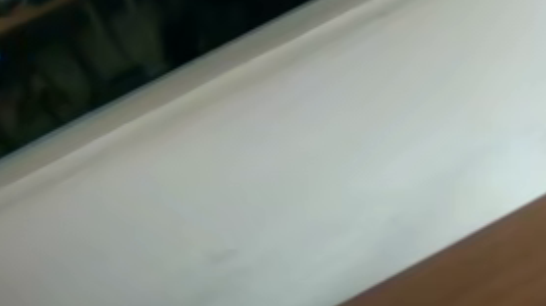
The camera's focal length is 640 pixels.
**Checking: how far is the spot at pixel (146,89) from my camera right now?**
688 mm

**How far into the scene is the spot at pixel (464,32), counting from the camera?**
690 mm

**Tell me which of the spot at pixel (438,273) and the spot at pixel (419,36) sits nearer to the lens.**
The spot at pixel (419,36)

**Looking at this photo, what's the depth of the spot at pixel (397,179)?**
776 mm

**Please report the distance between the lens and the spot at pixel (18,81).**
677 mm

**Range to the spot at pixel (368,279)?**
855 mm

